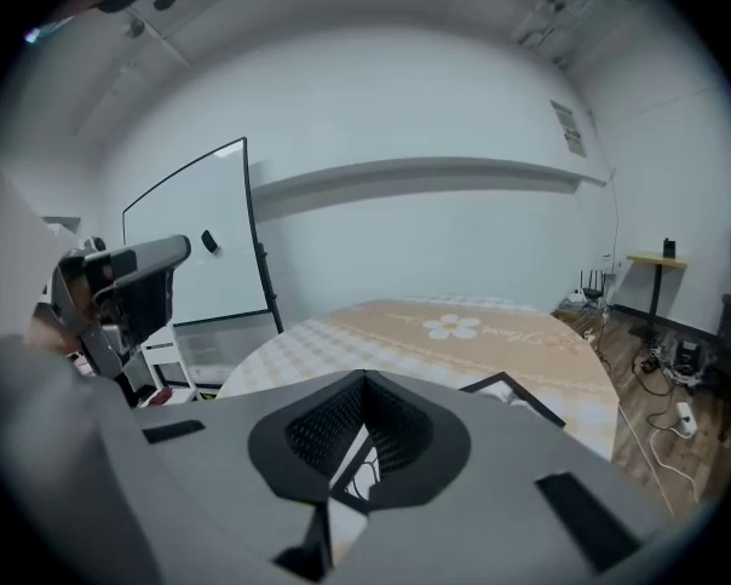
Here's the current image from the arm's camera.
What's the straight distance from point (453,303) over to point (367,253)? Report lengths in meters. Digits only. 0.569
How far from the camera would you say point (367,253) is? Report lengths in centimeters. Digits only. 105.3
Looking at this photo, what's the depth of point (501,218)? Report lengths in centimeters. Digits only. 99.7
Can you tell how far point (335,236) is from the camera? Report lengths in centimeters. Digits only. 103.2
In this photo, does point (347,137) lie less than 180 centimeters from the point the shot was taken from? yep
